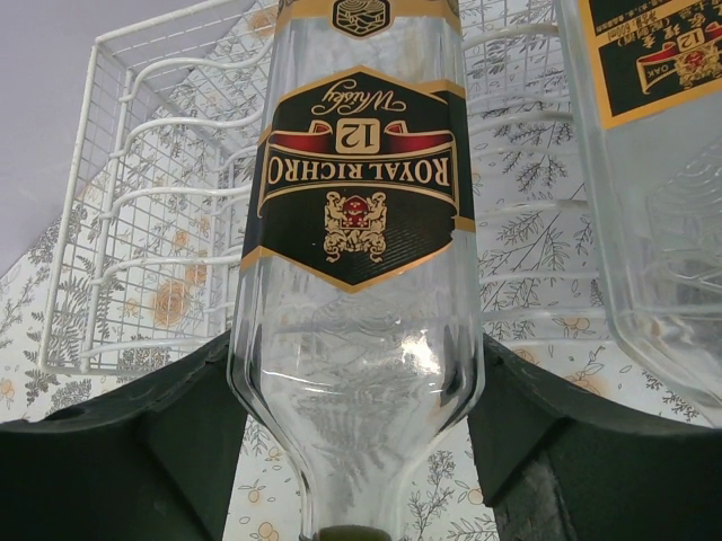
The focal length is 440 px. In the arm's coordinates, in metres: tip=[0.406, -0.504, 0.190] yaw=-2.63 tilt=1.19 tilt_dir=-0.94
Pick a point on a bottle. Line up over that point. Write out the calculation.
Bottle: at (357, 360)
Where the gripper would land: (356, 331)
Gap right in the picture ≈ 0.012 m
Gap up in the picture ≈ -0.014 m
Picture right, in the arm's axes = (cos(yaw), sin(yaw)) = (cos(-2.63), sin(-2.63)) = (-0.872, -0.490)
Picture up, in the arm's axes = (-sin(yaw), cos(yaw)) = (0.490, -0.872)
Move = gap right × picture right + gap up × picture up = 0.012 × (-0.872, -0.490) + (-0.014) × (0.490, -0.872) = (-0.017, 0.006) m
Goal = tip + move = (0.406, -0.504) + (-0.017, 0.006) = (0.389, -0.498) m
Distance to move = √((-0.017)² + 0.006²) = 0.018 m
Lined up before moving (within 0.02 m)? 0.018 < 0.02, so yes
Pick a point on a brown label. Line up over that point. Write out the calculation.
Brown label: at (656, 50)
Where the gripper would land: (356, 331)
Gap right in the picture ≈ 0.090 m
Gap up in the picture ≈ 0.065 m
Picture right, in the arm's axes = (cos(yaw), sin(yaw)) = (cos(-2.63), sin(-2.63)) = (-0.872, -0.490)
Picture up, in the arm's axes = (-sin(yaw), cos(yaw)) = (0.490, -0.872)
Move = gap right × picture right + gap up × picture up = 0.090 × (-0.872, -0.490) + 0.065 × (0.490, -0.872) = (-0.047, -0.101) m
Goal = tip + move = (0.406, -0.504) + (-0.047, -0.101) = (0.359, -0.605) m
Distance to move = √((-0.047)² + (-0.101)²) = 0.111 m
Lined up before moving (within 0.02 m)? 0.111 ≥ 0.02, so no
